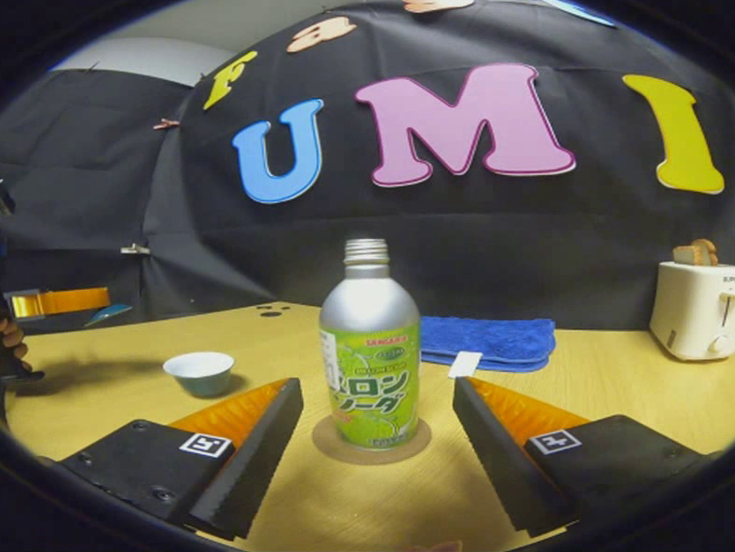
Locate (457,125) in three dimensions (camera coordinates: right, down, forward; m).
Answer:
(0.160, -0.308, 0.473)

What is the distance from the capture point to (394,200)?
1.909ft

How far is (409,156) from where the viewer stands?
1.777 ft

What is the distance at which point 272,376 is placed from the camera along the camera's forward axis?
13.50 inches

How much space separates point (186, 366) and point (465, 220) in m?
0.51

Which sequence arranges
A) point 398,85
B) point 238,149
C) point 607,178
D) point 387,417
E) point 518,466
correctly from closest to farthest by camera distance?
point 518,466, point 387,417, point 607,178, point 398,85, point 238,149

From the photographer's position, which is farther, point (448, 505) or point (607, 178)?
point (607, 178)

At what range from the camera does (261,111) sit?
686mm

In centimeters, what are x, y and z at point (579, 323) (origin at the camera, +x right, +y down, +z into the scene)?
(39.0, 8.9, 46.0)

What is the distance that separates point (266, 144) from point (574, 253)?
0.75m

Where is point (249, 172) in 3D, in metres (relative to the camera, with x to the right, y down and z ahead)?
(-0.313, -0.318, 0.739)

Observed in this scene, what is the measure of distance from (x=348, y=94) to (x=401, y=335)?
0.63 meters

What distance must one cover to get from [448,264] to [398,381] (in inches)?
16.36

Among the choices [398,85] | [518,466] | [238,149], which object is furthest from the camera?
[238,149]

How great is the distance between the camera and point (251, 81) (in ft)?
2.20

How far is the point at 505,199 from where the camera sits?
0.47 m

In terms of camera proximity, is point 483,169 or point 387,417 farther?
point 483,169

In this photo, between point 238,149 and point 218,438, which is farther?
point 238,149

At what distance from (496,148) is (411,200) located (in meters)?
0.20

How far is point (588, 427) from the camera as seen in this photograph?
0.230 feet

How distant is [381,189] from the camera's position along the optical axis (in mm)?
590

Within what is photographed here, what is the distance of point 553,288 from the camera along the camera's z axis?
0.47 m

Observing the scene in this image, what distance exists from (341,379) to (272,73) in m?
0.91
